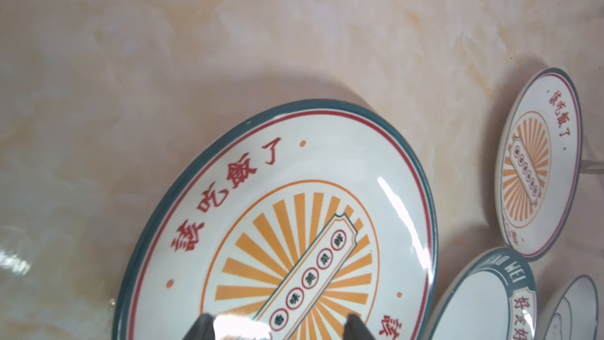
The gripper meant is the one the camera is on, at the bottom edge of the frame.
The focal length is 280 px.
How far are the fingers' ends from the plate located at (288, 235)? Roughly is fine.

3 inches.

